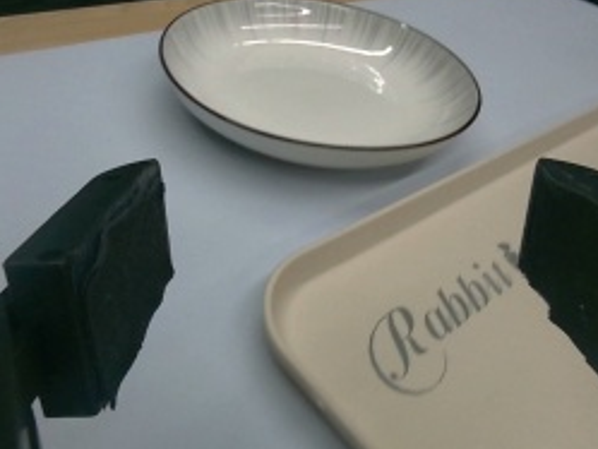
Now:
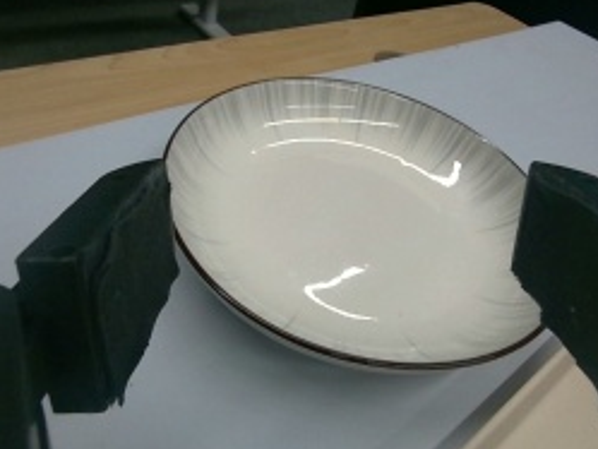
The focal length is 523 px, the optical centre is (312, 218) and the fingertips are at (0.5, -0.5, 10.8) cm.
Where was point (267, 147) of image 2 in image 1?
[245, 44]
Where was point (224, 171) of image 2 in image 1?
[209, 59]
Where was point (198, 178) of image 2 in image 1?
[188, 60]
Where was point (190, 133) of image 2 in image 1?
[183, 27]
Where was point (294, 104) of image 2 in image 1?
[268, 14]
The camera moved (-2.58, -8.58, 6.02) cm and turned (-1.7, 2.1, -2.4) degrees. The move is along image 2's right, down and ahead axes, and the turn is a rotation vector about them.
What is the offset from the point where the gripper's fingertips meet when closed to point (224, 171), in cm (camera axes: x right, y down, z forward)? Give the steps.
Same point in image 1: (209, 59)
Lens distortion: small
With the camera's turn undone = (209, 59) rotated by (1.7, -2.1, 2.4) degrees = (195, 36)
Shift in y = 36 - 171 = -135 px
Pixels from centre = 36 - 218 = -182 px
Depth = (focal length * move down - pixels from centre * move ahead) / shift = (523 * (-8.58) - (-182) * 6.02) / (-135) = (-4487.34 - (-1095.64)) / (-135) = -3391.7 / (-135) = 25.1 cm
Right of the camera = (x - centre x) * depth / focal length = (224 - 312) * 25.1 / 523 = -4.2 cm
Down from the camera = (y - centre y) * depth / focal length = (171 - 218) * 25.1 / 523 = -2.3 cm
Offset = (right, down, depth) - fingertips = (-4.2, -2.3, 25.1) - (0.5, -0.5, 10.8) = (-4.7, -1.8, 14.3) cm
Between the fingers? no
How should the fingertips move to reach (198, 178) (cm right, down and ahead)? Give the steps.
Same point in image 1: (188, 60)
Lens distortion: small
With the camera's turn undone = (188, 60) rotated by (1.7, -2.1, 2.4) degrees = (173, 36)
Shift in y = 36 - 178 = -142 px
Pixels from centre = 36 - 218 = -182 px
Depth = (focal length * move down - pixels from centre * move ahead) / shift = (523 * (-8.58) - (-182) * 6.02) / (-142) = (-4487.34 - (-1095.64)) / (-142) = -3391.7 / (-142) = 23.9 cm
Right of the camera = (x - centre x) * depth / focal length = (198 - 312) * 23.9 / 523 = -5.2 cm
Down from the camera = (y - centre y) * depth / focal length = (178 - 218) * 23.9 / 523 = -1.8 cm
Offset = (right, down, depth) - fingertips = (-5.2, -1.8, 23.9) - (0.5, -0.5, 10.8) = (-5.7, -1.3, 13.1) cm
Between the fingers? no
